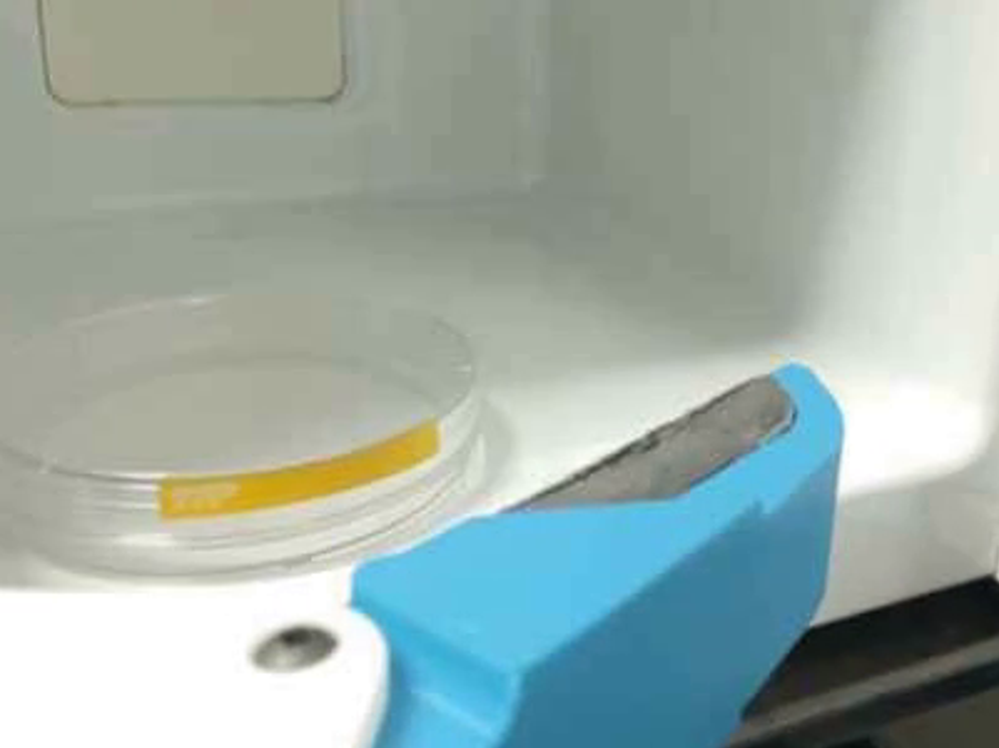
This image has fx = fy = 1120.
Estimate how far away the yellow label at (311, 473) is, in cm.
18.7
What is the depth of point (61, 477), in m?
0.19
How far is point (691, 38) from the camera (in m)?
0.35
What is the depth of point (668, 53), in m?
0.37
